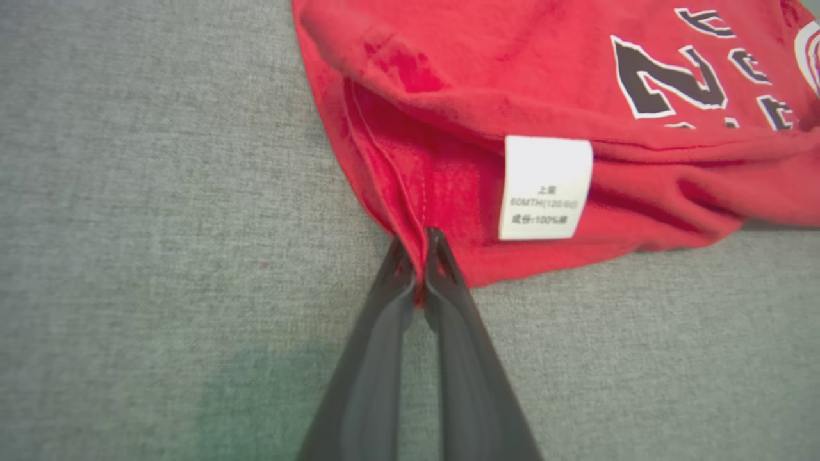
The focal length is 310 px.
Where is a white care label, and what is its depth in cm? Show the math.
Pixel: (544, 189)
Edges: (542, 240), (550, 137)
Apparent size = √((550 − 542)² + (240 − 137)²) = 103 px
Actual size ≈ 3.3 cm
Depth = focal length × actual size / apparent size = 310 × 3.3 / 103 = 9.9 cm
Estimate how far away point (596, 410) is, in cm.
10.1
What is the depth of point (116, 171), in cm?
8.6
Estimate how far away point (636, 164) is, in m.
0.111
